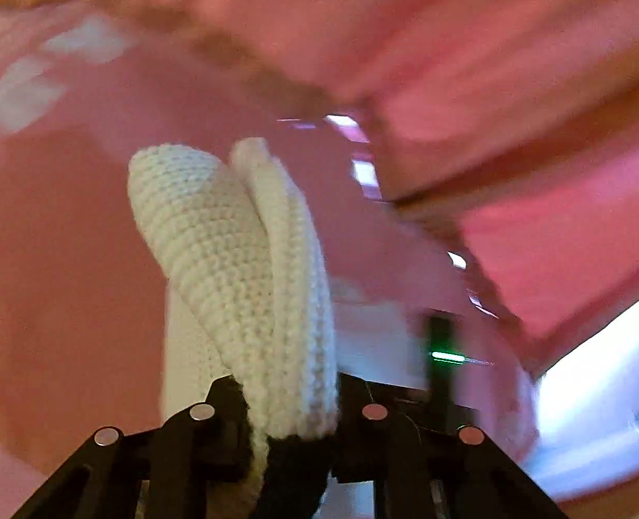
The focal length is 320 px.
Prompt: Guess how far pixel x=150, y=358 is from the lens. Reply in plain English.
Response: Close to 19.4 cm.

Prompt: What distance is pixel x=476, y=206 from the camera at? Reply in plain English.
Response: Around 58.3 cm.

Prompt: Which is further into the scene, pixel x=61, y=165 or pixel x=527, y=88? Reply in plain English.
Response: Pixel x=527, y=88 is further.

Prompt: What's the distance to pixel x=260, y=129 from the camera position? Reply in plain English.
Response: Approximately 41.7 cm.

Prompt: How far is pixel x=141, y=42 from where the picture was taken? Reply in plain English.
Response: It's 30.0 cm away.

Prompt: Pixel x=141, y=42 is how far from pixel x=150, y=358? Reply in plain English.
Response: I'd say 38.8 cm.

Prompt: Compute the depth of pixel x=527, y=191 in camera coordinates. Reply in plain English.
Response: Somewhere near 51.0 cm.

